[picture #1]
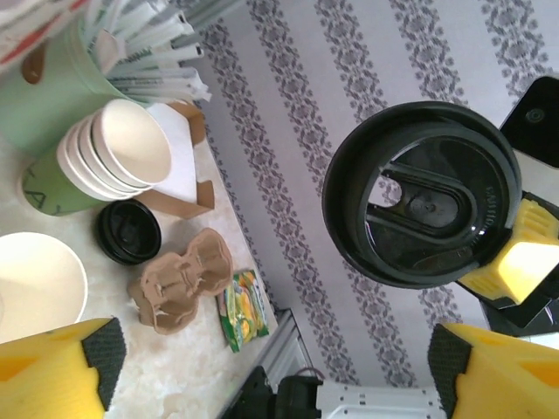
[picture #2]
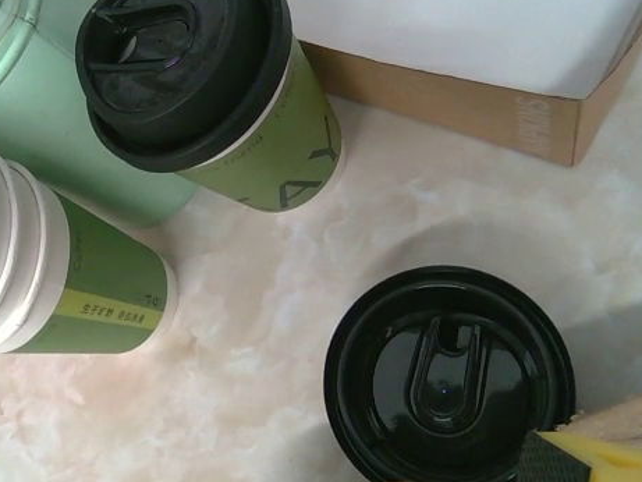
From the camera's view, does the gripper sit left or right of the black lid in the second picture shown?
left
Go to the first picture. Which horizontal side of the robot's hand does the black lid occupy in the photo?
left
